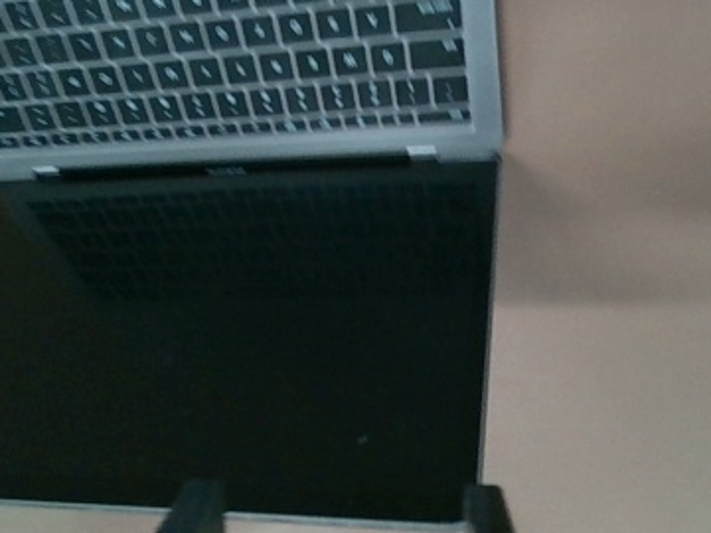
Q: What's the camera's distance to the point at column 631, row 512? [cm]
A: 52.8 centimetres
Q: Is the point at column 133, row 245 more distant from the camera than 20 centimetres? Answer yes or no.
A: yes
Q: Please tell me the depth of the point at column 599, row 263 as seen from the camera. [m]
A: 0.418 metres
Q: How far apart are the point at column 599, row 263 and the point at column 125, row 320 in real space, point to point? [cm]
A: 24.9 centimetres
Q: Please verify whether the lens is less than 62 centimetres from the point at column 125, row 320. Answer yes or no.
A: yes
